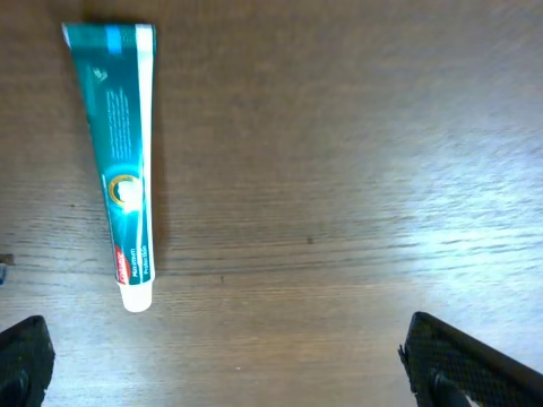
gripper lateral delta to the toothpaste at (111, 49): Left: 47mm.
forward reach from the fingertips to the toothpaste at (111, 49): 88mm.
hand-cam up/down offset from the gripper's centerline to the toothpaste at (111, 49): Up: 64mm.
